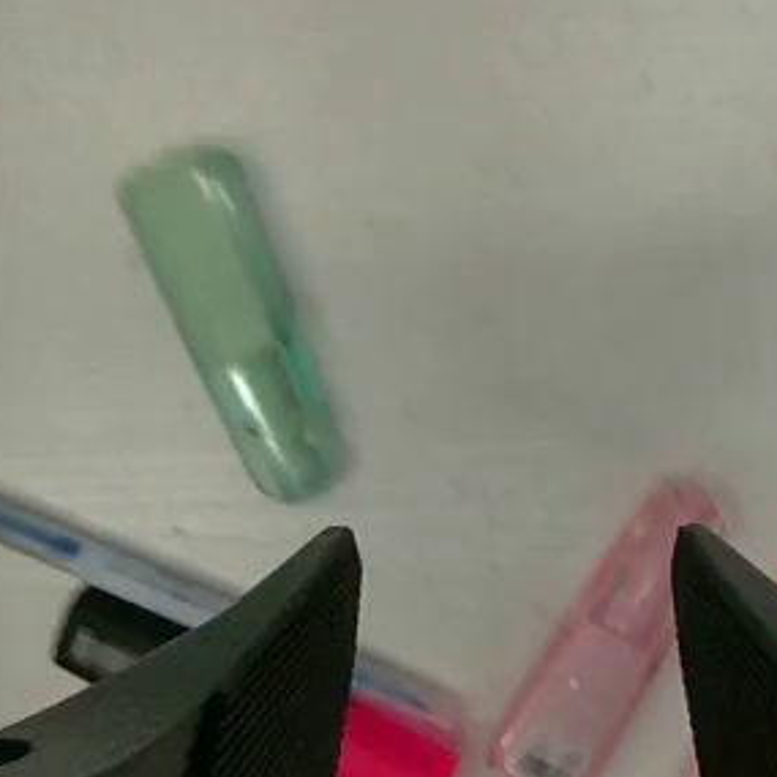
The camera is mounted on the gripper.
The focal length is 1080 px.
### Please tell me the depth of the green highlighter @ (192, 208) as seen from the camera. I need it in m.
0.24 m

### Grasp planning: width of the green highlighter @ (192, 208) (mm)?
27 mm

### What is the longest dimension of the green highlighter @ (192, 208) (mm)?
87 mm

